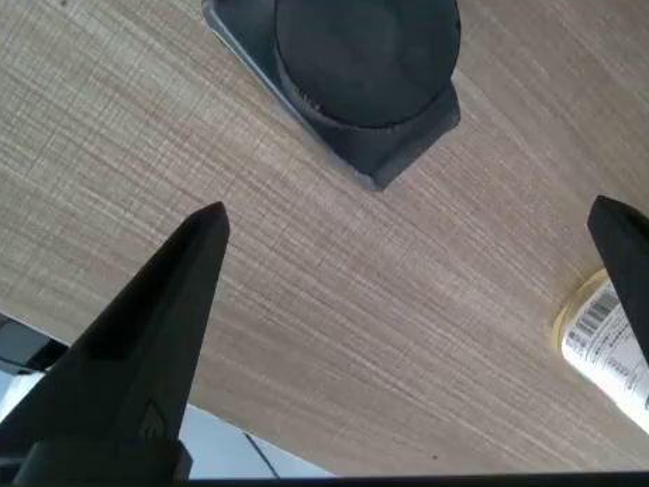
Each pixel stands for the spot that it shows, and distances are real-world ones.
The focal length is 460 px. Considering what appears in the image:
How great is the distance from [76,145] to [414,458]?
231 mm

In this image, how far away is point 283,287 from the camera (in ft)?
0.73

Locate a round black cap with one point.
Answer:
[363,72]

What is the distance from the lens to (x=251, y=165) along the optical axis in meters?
0.21

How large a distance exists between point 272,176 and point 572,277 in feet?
0.56

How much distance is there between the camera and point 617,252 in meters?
0.10

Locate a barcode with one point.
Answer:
[597, 314]

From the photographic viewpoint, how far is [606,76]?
0.22 m

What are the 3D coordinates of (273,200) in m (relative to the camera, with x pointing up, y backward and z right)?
(0.020, -0.212, -0.022)

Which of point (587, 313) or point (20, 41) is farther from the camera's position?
point (587, 313)

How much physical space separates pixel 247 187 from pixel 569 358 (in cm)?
19.5

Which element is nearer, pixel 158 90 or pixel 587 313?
pixel 158 90

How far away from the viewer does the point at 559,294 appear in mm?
242

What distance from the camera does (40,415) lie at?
7.1cm

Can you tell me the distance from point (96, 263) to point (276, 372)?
9.6 centimetres

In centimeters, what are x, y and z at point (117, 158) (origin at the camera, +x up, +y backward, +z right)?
(3.6, -20.0, -8.5)

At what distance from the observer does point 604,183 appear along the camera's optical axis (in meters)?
0.23

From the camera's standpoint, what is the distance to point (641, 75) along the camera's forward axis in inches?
8.60
